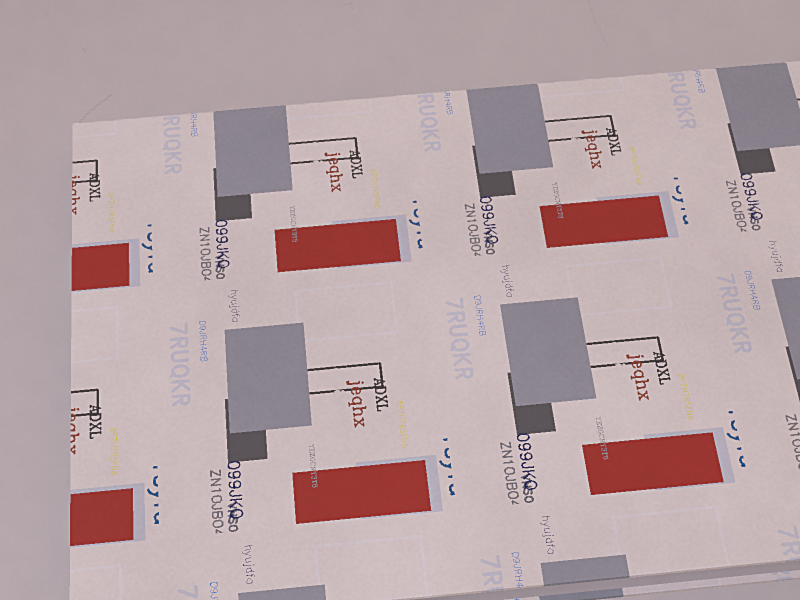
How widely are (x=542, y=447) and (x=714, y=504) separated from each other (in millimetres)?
35

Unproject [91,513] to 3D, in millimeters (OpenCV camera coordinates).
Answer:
(-60, 41, 305)

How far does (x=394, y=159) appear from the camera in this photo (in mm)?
347

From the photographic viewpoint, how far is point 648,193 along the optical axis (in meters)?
0.342

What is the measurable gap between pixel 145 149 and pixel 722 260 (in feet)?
0.420

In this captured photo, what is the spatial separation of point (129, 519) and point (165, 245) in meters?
0.063

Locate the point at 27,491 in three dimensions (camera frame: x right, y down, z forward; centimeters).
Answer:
(-7.5, 3.9, 31.9)

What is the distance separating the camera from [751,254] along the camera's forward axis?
334 millimetres

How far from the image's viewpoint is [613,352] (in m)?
0.322

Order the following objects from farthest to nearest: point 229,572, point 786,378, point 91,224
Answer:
point 91,224 → point 786,378 → point 229,572

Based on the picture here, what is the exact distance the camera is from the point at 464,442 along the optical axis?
12.27 inches

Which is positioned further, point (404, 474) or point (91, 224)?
point (91, 224)

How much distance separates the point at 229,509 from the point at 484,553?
5.0 centimetres

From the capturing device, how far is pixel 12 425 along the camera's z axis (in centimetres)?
32.7

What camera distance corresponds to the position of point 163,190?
0.343m

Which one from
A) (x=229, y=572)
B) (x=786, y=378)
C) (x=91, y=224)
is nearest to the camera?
(x=229, y=572)

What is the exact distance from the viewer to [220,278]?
332 millimetres

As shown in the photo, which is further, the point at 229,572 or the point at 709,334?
the point at 709,334

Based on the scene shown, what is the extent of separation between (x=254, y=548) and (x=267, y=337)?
0.046m

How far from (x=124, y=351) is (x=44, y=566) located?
1.80 inches

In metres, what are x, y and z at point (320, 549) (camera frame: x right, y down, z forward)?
(-0.015, 0.048, 0.300)

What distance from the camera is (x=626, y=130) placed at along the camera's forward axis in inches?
13.81

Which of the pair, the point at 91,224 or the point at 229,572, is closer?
the point at 229,572
